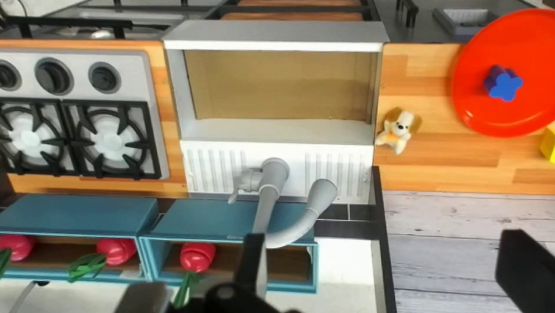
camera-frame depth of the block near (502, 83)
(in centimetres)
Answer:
Estimated at 59.9 cm.
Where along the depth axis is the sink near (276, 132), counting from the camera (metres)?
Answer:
About 0.752 m from the camera.
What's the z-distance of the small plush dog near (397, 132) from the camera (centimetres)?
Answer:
67.1 cm or so.
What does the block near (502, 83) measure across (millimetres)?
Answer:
My estimate is 46 mm.
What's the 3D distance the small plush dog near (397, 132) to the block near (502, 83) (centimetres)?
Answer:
About 16.1 cm, straight-line.
